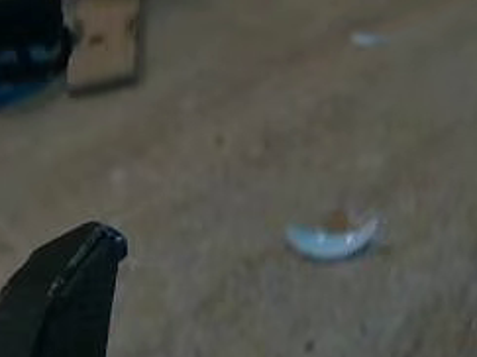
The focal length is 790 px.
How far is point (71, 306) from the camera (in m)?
0.090
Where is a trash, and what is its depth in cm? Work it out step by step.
Location: (340, 238)
Opposite edges: (296, 248), (377, 226)
Size in pixels = sqrt((377 - 296)**2 + (248 - 226)**2) = 84 px
Physical size ~ 3.6 cm
Distance = focal length * physical size / size in pixels = 790 * 3.6 / 84 = 33.9 cm
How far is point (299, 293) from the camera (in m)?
0.317
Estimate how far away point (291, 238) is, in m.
0.344
